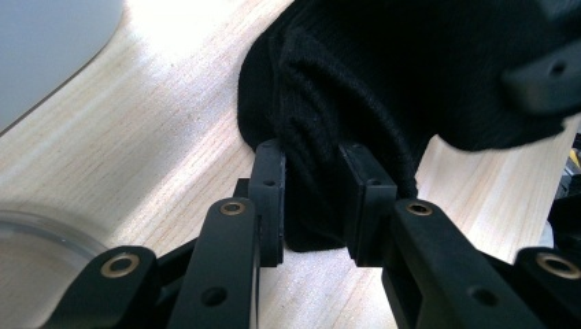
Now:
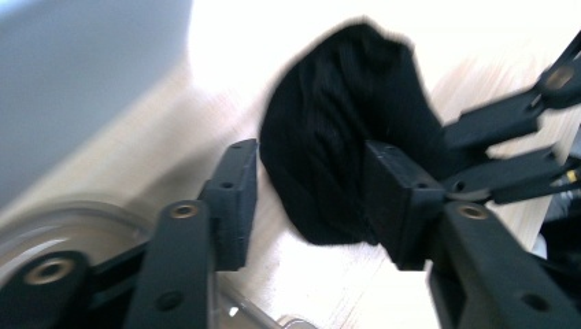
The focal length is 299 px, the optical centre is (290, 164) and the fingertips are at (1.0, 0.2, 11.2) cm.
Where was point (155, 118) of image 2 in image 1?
[88, 105]
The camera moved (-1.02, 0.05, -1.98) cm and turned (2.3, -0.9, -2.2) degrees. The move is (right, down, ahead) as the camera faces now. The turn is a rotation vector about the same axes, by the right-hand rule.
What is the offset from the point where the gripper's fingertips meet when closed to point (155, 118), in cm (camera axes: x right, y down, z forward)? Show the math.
Same point in image 1: (88, 105)
Lens distortion: small
Without the rotation = (88, 105) rotated by (-2.3, 0.9, 2.2) degrees = (98, 110)
Parallax in x = 98 − 155 = -57 px
Pixels from centre = 98 − 290 = -192 px
Depth = (focal length × move right − pixels from centre × move ahead) ÷ parallax = (299 × (-1.02) − (-192) × (-1.98)) ÷ (-57) = (-304.98 − 380.16) ÷ (-57) = -685.14 ÷ (-57) = 12.0 cm
Right of the camera = (x − centre x) × depth ÷ focal length = (155 − 290) × 12.0 ÷ 299 = -5.4 cm
Down from the camera = (y − centre y) × depth ÷ focal length = (118 − 164) × 12.0 ÷ 299 = -1.8 cm
Offset = (right, down, depth) − fingertips = (-5.4, -1.8, 12.0) − (1.0, 0.2, 11.2) = (-6.4, -2.0, 0.8) cm
Between the fingers? no
